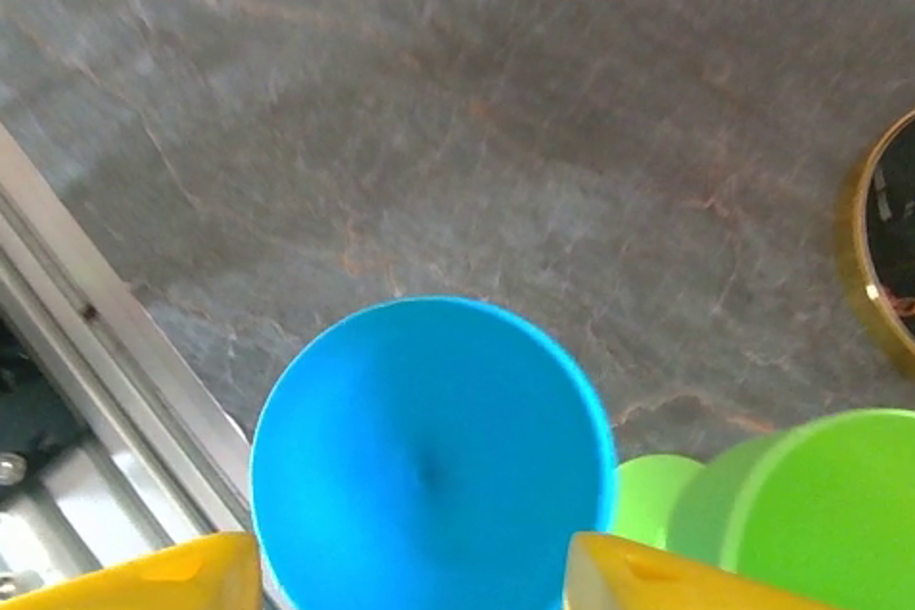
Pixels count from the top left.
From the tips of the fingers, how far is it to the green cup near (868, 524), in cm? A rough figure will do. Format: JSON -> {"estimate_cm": 18}
